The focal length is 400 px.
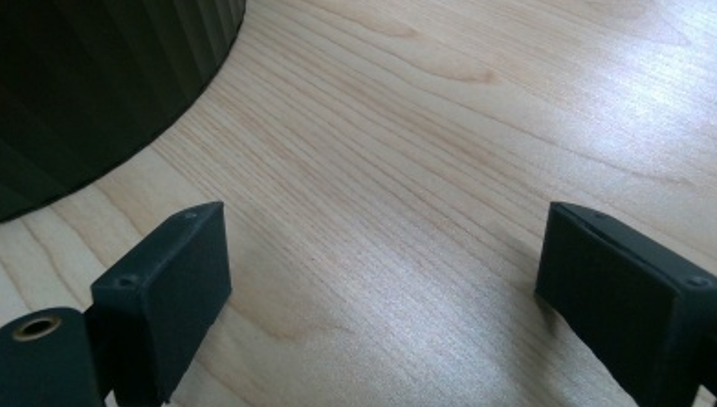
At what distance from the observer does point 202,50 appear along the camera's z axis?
0.122 metres

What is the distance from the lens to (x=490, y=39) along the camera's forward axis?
0.145 metres

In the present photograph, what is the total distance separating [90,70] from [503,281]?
11.3cm

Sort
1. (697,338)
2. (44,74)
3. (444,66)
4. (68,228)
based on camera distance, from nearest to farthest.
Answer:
(697,338), (44,74), (68,228), (444,66)

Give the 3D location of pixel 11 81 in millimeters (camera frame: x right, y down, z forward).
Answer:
(-72, -25, 81)

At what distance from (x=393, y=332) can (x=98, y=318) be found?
6.2 centimetres

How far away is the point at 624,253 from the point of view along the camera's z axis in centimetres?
6.8

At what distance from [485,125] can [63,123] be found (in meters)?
0.117

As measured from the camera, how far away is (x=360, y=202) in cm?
11.3

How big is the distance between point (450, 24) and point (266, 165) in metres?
0.088

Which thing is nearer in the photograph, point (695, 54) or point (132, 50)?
point (132, 50)

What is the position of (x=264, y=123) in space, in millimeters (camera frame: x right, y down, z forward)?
(-30, -25, 126)

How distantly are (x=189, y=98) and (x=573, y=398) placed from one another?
0.133 meters

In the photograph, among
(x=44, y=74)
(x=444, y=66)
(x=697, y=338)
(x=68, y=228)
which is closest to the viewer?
(x=697, y=338)

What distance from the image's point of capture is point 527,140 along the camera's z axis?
0.124 m

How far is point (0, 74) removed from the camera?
0.257 feet

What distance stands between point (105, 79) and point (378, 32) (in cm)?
9.2

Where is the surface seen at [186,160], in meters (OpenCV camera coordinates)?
(-0.052, -0.013, 0.119)

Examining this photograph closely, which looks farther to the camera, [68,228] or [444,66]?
[444,66]

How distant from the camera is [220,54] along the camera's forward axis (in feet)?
0.438

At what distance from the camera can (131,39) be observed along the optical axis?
9.6cm

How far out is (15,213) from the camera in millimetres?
108
